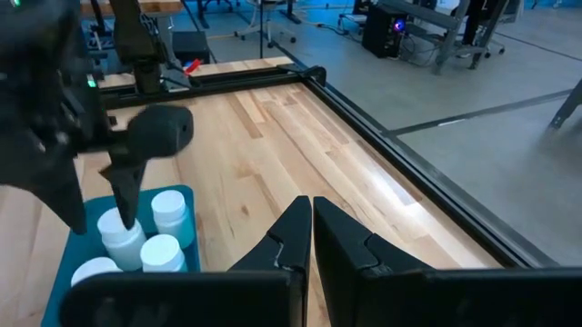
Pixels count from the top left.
distance from the basket @ 186,196 to point 193,84? [inches]
16.1 inches
How much farther into the scene does point 352,71 lie than the basket @ 186,196? [inches]
107.3 inches
Say the depth of point 39,276. [inches]
13.0 inches
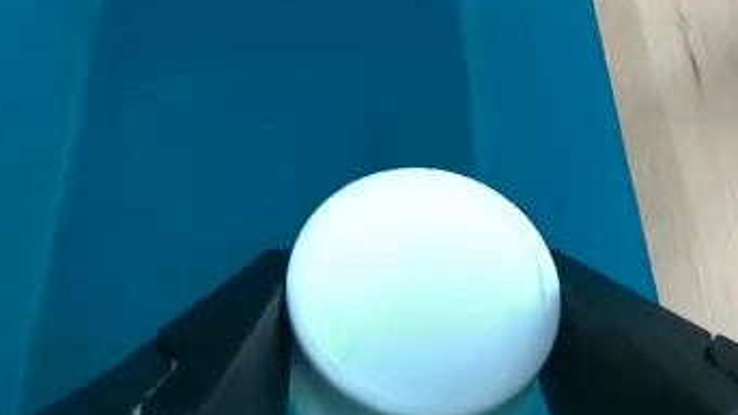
distance from point 145,235 to the smooth round-capped white pill bottle @ 424,302? [inches]
4.0 inches
How much farther into the scene does point 356,160 lie than point 360,287? [inches]
3.6 inches
Say the depth of the smooth round-capped white pill bottle @ 424,302. [inches]
3.6 inches
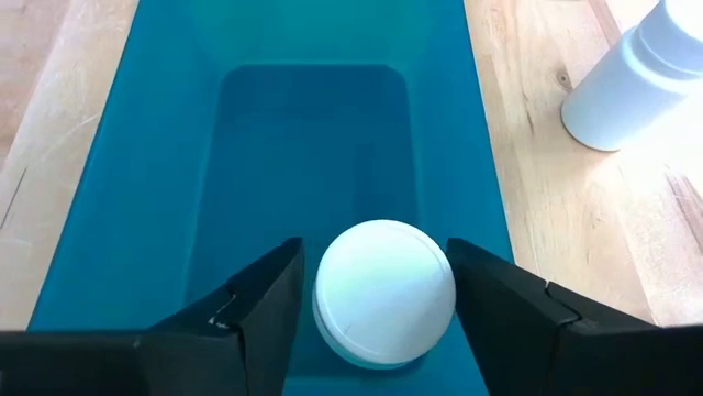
distance from the white pill bottle @ 383,292 to the teal basket @ 313,131? [inches]
4.8 inches
How much farther into the scene does the teal basket @ 313,131 lie than the white pill bottle @ 383,292? [inches]
4.0 inches
Say the depth of point 376,55. [inches]
8.1 inches
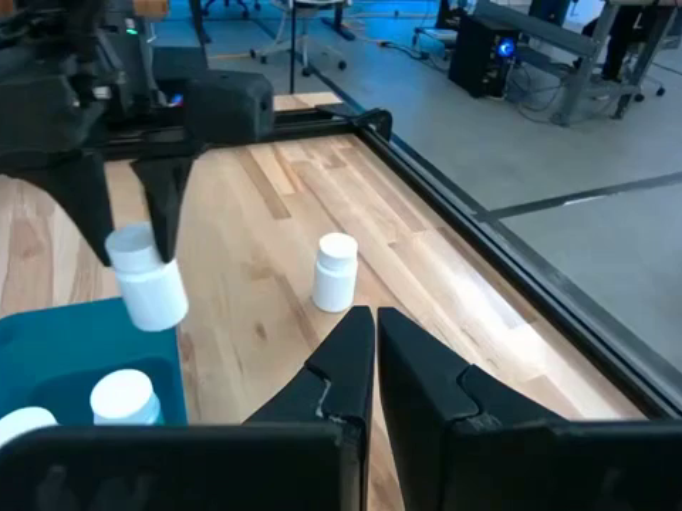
distance from point 19,295 to the cap @ 132,249? [inches]
9.2 inches
How much farther into the scene does point 512,88 lie than point 103,383? [inches]
129.1 inches
Say the depth of the cap @ 132,249. [inches]
11.2 inches
